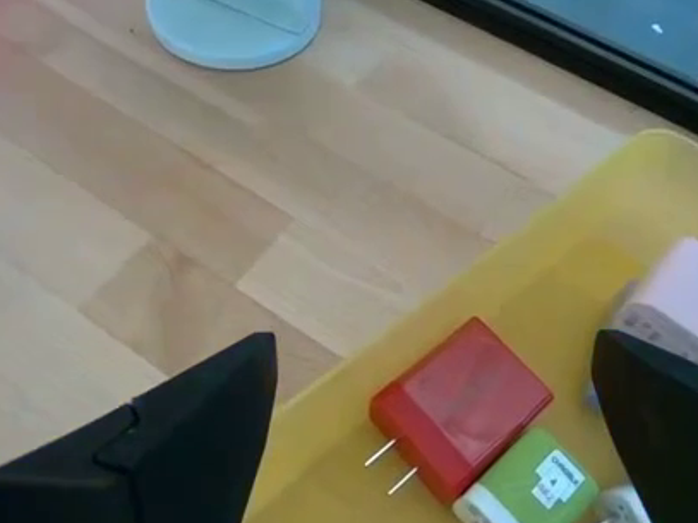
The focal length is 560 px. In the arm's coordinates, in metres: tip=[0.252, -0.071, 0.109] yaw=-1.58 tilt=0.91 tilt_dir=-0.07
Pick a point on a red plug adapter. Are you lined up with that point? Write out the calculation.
Red plug adapter: pixel (451, 412)
Going straight down, the gripper lands at: (394, 478)
Offset right in the picture ≈ 0.019 m
Offset up in the picture ≈ 0.018 m
Picture right, in the arm's axes = (cos(yaw), sin(yaw)) = (cos(-1.58), sin(-1.58)) = (-0.009, -1.000)
Picture up, in the arm's axes = (-sin(yaw), cos(yaw)) = (1.000, -0.009)
Move = offset right × picture right + offset up × picture up = 0.019 × (-0.009, -1.000) + 0.018 × (1.000, -0.009) = (0.018, -0.019) m
Target = tip + move = (0.252, -0.071) + (0.018, -0.019) = (0.270, -0.090) m
Length of the move = √(0.018² + (-0.019)²) = 0.026 m
Lined up (within 0.02 m)? 0.026 ≥ 0.02, so no
